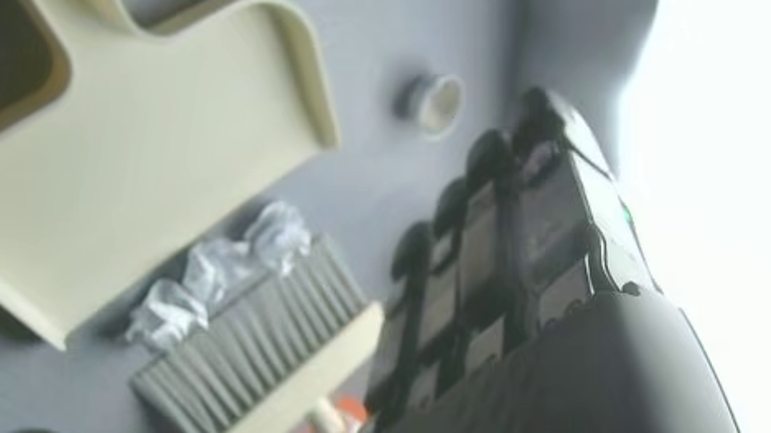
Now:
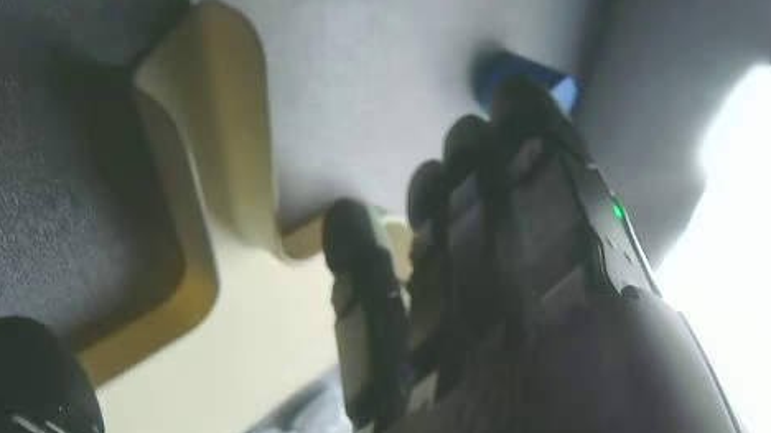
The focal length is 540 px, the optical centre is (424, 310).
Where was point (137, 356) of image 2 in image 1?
[12, 125]
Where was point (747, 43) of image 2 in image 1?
out of view
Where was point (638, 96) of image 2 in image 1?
out of view
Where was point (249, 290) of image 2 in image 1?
[140, 83]
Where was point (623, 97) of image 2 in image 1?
out of view
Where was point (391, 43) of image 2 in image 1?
out of view
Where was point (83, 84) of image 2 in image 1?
out of view
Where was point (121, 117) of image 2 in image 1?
out of view
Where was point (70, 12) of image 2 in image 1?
out of view
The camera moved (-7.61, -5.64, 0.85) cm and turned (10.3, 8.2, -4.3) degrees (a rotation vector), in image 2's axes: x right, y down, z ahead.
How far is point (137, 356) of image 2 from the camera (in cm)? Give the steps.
Match in image 1: (12, 125)
Lens distortion: small
Corrected for the turn = (12, 125) rotated by (-10.3, -8.2, 4.3) degrees = (-85, 177)
Shift in x = -85 - 137 = -222 px
Pixels from centre = -85 - 424 = -509 px
Depth = (focal length × move right - pixels from centre × move ahead) / shift = (540 × (-7.61) - (-509) × 0.85) / (-222) = (-4109.4 - (-432.65)) / (-222) = -3676.75 / (-222) = 16.6 cm
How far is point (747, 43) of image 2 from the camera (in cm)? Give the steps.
Match in image 1: out of view, so can't triangulate
Depth ≈ 29.3 cm
